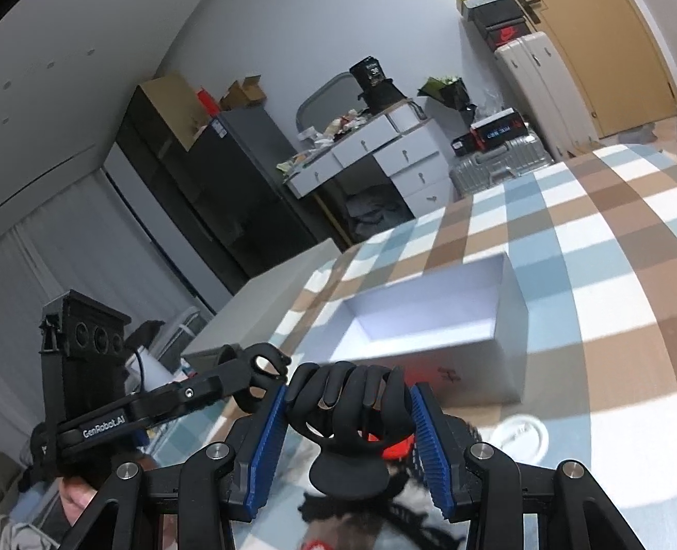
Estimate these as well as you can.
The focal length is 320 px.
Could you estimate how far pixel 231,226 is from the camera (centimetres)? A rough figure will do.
249

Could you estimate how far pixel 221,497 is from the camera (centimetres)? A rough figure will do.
6

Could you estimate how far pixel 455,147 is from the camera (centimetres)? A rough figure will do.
140

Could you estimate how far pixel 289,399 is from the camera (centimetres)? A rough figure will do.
10

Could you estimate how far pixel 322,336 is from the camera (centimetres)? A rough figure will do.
31

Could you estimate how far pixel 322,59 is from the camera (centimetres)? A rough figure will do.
186

